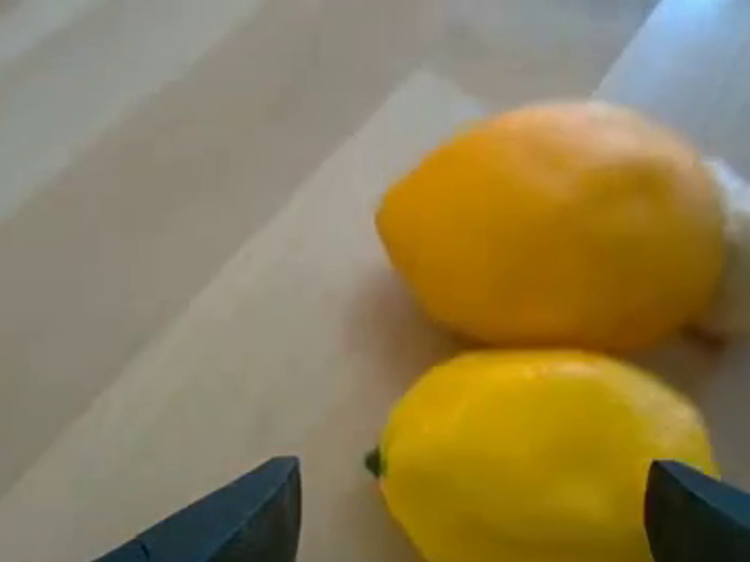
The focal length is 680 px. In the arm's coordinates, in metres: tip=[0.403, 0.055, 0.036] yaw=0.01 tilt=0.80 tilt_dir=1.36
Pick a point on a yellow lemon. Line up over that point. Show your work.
Yellow lemon: pixel (542, 471)
Going straight down, the gripper lands at: (436, 506)
Gap right in the picture: about 0.016 m
Gap up in the picture: about 0.005 m
Picture right, in the arm's axes = (cos(yaw), sin(yaw)) = (cos(0.01), sin(0.01)) = (1.000, 0.010)
Picture up, in the arm's axes = (-sin(yaw), cos(yaw)) = (-0.010, 1.000)
Move = gap right * picture right + gap up * picture up = 0.016 * (1.000, 0.010) + 0.005 * (-0.010, 1.000) = (0.016, 0.005) m
Target = tip + move = (0.403, 0.055) + (0.016, 0.005) = (0.419, 0.060) m
Length of the move = sqrt(0.016^2 + 0.005^2) = 0.017 m
Lined up before the move (within 0.02 m)? 0.017 < 0.02, so yes
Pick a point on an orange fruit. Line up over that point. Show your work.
Orange fruit: pixel (557, 221)
Going straight down, the gripper lands at: (436, 506)
Gap right in the picture: about 0.020 m
Gap up in the picture: about 0.052 m
Picture right, in the arm's axes = (cos(yaw), sin(yaw)) = (cos(0.01), sin(0.01)) = (1.000, 0.010)
Picture up, in the arm's axes = (-sin(yaw), cos(yaw)) = (-0.010, 1.000)
Move = gap right * picture right + gap up * picture up = 0.020 * (1.000, 0.010) + 0.052 * (-0.010, 1.000) = (0.019, 0.052) m
Target = tip + move = (0.403, 0.055) + (0.019, 0.052) = (0.422, 0.107) m
Length of the move = sqrt(0.019^2 + 0.052^2) = 0.055 m
Lined up before the move (within 0.02 m)? 0.055 >= 0.02, so no
